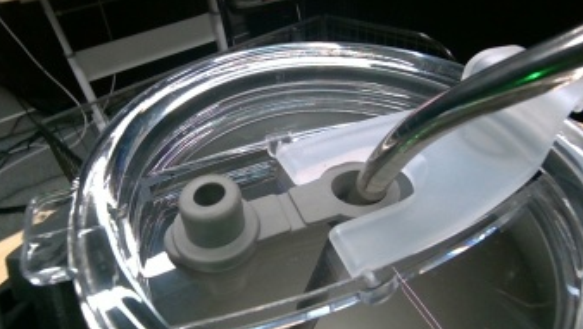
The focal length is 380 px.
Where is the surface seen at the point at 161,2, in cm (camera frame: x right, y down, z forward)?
(-64.2, -80.1, 186.3)

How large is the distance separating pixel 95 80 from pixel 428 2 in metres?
1.675

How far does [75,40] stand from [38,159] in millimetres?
597

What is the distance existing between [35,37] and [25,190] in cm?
70.3

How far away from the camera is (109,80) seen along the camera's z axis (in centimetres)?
205.2

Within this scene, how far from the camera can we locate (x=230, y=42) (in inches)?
87.15

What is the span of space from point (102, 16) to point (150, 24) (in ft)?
0.725

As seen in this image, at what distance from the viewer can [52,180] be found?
5.485 feet

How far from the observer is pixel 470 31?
1174mm

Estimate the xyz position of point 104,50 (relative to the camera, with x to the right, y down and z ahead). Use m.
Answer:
(-0.919, -0.560, 1.857)

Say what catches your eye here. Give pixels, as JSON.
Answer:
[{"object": "metal straw", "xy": [511, 73]}]

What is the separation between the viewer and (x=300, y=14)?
2088 mm

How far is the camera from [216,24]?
207.1 centimetres

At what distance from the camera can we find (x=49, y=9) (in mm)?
1592

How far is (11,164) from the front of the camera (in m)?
1.813
